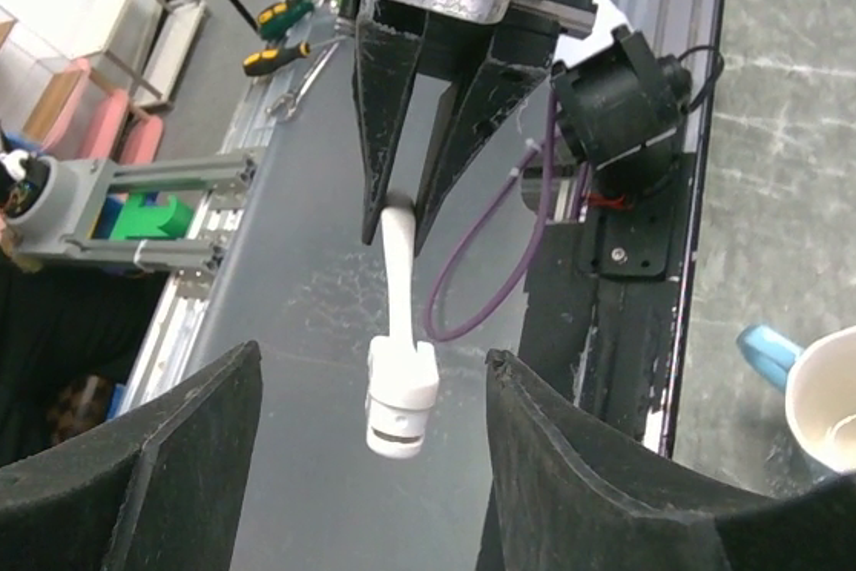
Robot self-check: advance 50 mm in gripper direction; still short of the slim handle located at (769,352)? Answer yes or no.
Yes.
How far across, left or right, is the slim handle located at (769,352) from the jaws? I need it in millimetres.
Right 211 mm.
